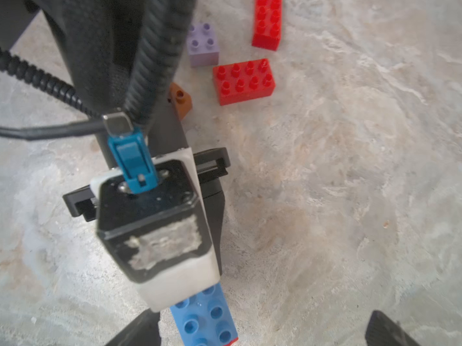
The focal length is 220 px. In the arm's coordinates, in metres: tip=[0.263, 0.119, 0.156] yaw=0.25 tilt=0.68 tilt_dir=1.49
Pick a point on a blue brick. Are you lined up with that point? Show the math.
Blue brick: pixel (202, 315)
Spot straight below the gripper: (227, 269)
Gap right in the image ≈ -0.025 m
Gap up in the image ≈ -0.021 m
Image right, in the arm's axes = (cos(yaw), sin(yaw)) = (cos(0.25), sin(0.25)) = (0.969, 0.247)
Image up, in the arm's axes = (-sin(yaw), cos(yaw)) = (-0.247, 0.969)
Move = gap right * image right + gap up * image up = -0.025 * (0.969, 0.247) + (-0.021) * (-0.247, 0.969) = (-0.019, -0.027) m
Goal = tip + move = (0.263, 0.119) + (-0.019, -0.027) = (0.244, 0.092) m
Distance to move = sqrt((-0.019)^2 + (-0.027)^2) = 0.033 m
Lined up (within 0.02 m)? 0.033 >= 0.02, so no
